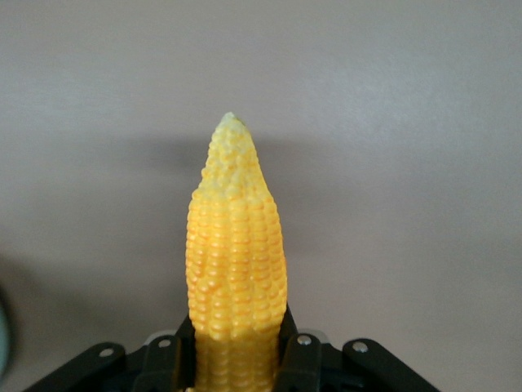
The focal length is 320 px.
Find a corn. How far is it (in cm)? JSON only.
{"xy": [236, 263], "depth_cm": 12.2}
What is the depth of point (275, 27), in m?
0.28
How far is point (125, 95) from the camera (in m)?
0.31
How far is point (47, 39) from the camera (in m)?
0.31
